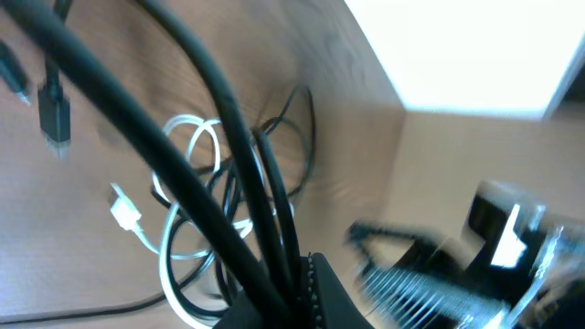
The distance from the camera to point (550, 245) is 18.9cm.
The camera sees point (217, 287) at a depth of 39.0cm.
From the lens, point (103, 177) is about 25.1cm away.
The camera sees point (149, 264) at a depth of 30.2cm.
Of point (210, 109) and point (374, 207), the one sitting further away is point (374, 207).
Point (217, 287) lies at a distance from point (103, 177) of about 21.4cm.
